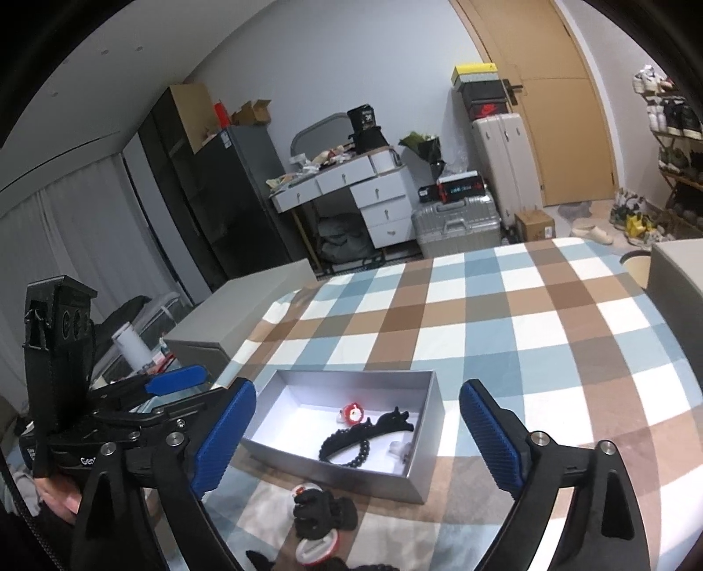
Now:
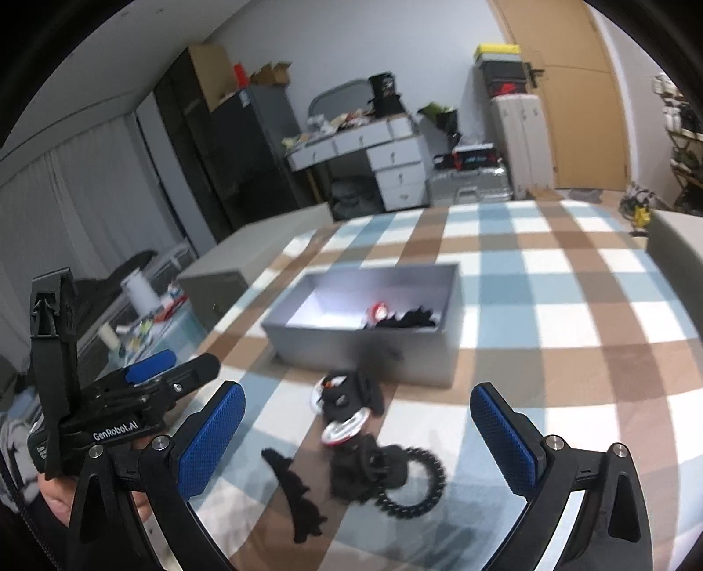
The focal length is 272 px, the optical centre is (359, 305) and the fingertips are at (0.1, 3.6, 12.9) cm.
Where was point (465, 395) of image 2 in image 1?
[439, 512]
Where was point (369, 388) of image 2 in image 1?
[337, 513]
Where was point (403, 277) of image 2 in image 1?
[378, 380]
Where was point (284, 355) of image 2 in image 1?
[259, 458]
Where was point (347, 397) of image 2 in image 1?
[317, 519]
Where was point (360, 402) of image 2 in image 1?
[330, 524]
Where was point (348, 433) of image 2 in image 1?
[318, 556]
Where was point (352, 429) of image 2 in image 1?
[322, 551]
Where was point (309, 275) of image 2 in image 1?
[280, 371]
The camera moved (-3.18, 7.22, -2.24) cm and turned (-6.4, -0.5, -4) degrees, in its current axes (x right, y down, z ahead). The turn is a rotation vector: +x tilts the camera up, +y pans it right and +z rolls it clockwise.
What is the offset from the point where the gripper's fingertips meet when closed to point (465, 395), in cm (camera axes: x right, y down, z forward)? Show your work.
Match in image 1: (439, 512)
Lens distortion: too large to triangulate
Depth by eye ~ 19.6 cm
Right of the camera ~ 8.4 cm
Down from the camera ~ 7.1 cm
Offset = (right, down, depth) - fingertips = (8.4, 7.1, 19.6) - (0.1, 3.6, 12.9) = (8.3, 3.5, 6.7) cm
Would the fingertips close on that exact spot? no
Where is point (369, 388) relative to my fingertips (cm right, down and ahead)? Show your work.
Match in image 1: (337, 513)
Lens distortion: too large to triangulate
Depth by eye ~ 19.4 cm
Right of the camera ~ 0.8 cm
Down from the camera ~ 6.1 cm
Offset = (right, down, depth) - fingertips = (0.8, 6.1, 19.4) - (0.1, 3.6, 12.9) = (0.7, 2.5, 6.5) cm
Would the fingertips close on that exact spot? no
